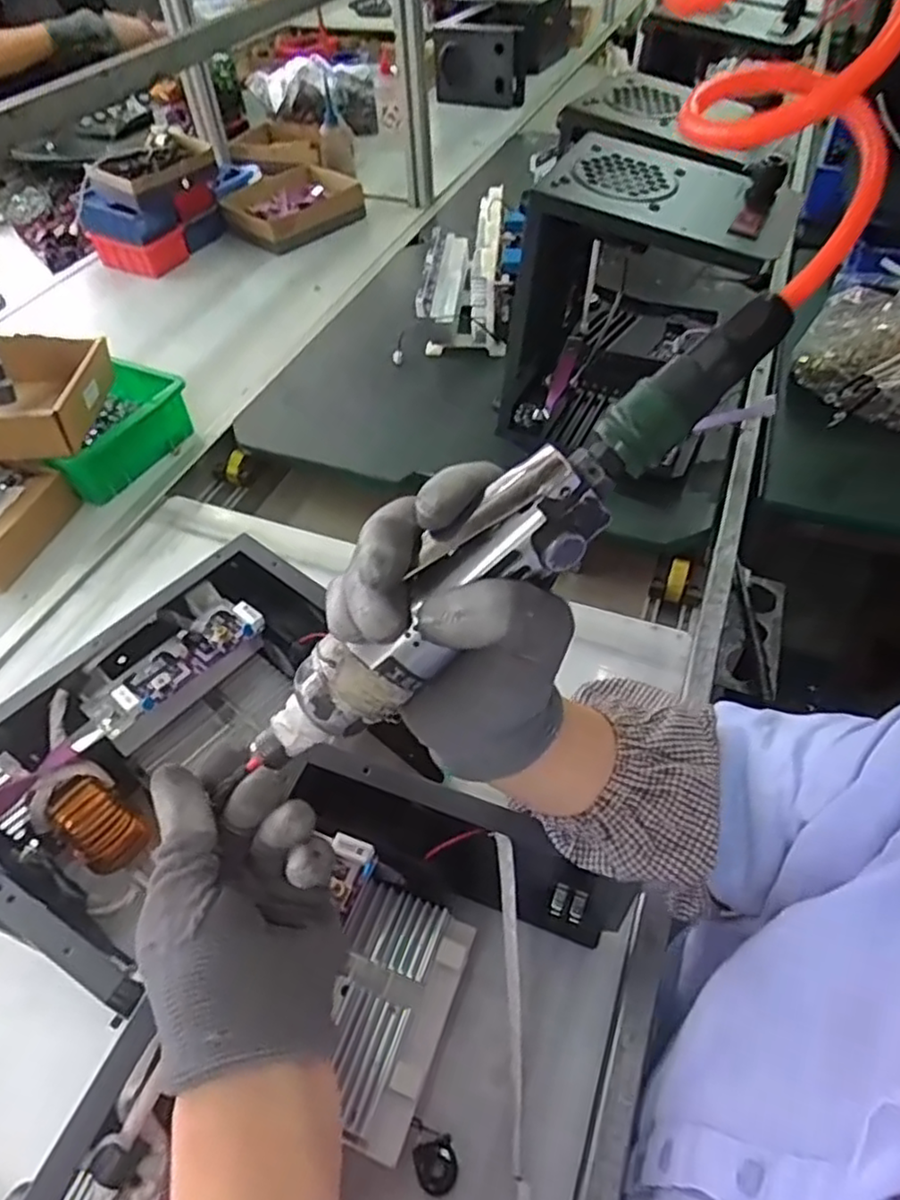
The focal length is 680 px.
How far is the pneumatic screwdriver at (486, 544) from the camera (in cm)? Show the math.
Edge pixels: (247, 770), (791, 308)
True size parallel to the image plane ≈ 27.1 cm
Size in the image = sqrt((791 - 247)^2 + (770 - 308)^2) = 714 px
Depth = focal length * true size / size in the image = 680 * 27.1 / 714 = 25.8 cm
